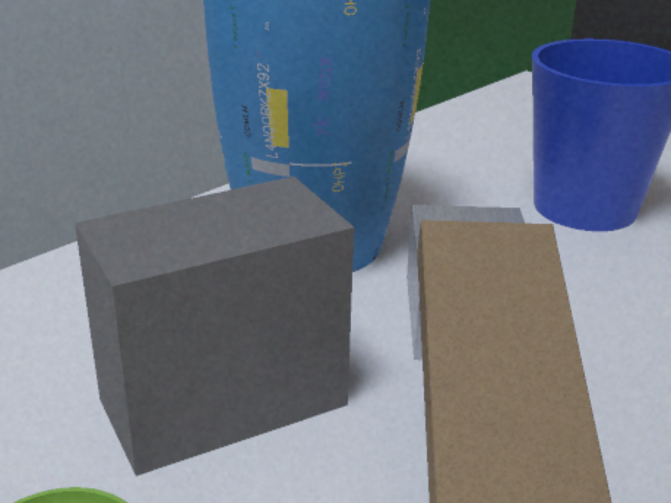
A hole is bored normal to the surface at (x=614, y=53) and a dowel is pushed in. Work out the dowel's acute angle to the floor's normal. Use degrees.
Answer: 82
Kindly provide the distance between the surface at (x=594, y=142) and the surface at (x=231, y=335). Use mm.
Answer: 227
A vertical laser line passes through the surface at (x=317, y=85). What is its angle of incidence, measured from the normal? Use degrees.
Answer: 87
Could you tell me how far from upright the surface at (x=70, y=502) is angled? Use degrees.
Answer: 26
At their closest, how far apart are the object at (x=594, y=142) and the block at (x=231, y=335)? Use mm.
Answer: 163
